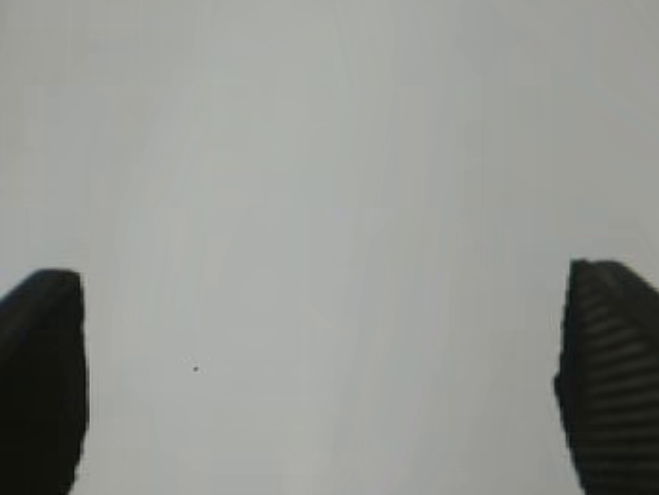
Tell me: the spot at (600, 425) or the spot at (429, 246), which is nearer the camera? Reply in plain English.
=> The spot at (600, 425), I think.
What distance separates the spot at (261, 195) from the spot at (294, 412)? Report lengths in inches. Reply in plain English.
=> Roughly 3.6 inches in a straight line.
In terms of distance from the camera, by what margin does the spot at (477, 18) exceed the spot at (294, 412)? Report lengths in inches. Reply in plain English.
=> I'd say 2.7 inches.
